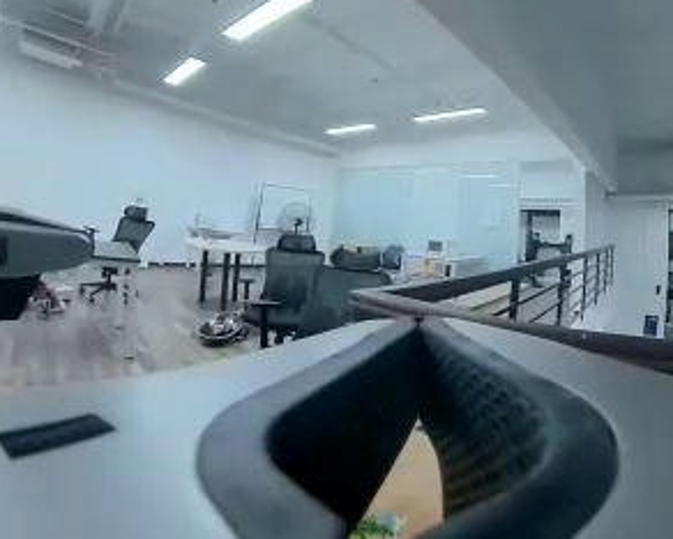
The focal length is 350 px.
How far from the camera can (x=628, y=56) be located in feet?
7.962

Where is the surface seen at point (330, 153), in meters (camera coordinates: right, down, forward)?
(-0.149, -1.925, 5.733)

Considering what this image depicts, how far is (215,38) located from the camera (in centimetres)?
387.3

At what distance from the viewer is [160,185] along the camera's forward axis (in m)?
5.002

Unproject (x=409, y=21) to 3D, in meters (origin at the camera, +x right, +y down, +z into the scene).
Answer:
(0.641, -2.481, 2.866)

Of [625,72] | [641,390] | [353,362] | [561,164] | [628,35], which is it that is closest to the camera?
[641,390]

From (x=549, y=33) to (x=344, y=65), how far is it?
306.4cm

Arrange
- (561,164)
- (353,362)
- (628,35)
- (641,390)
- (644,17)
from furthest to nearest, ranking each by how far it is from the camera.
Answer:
(561,164)
(628,35)
(644,17)
(353,362)
(641,390)

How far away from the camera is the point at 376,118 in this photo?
17.845 feet

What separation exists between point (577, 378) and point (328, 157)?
19.682 feet

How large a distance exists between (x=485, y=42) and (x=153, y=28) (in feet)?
14.820

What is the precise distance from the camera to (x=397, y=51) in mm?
3513

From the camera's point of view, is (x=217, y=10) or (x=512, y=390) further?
(x=217, y=10)

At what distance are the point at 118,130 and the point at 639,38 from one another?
6.715 meters

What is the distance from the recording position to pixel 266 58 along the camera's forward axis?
4259 millimetres

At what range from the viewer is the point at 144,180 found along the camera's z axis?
15.957 feet

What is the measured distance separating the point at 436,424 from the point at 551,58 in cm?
254.6

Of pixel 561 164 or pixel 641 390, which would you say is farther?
pixel 561 164

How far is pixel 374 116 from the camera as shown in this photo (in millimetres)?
5440

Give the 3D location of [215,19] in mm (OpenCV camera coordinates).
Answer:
(-1613, -2773, 3443)

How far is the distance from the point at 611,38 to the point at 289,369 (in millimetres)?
4175

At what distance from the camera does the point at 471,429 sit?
0.294 ft

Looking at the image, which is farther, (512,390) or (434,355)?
(434,355)
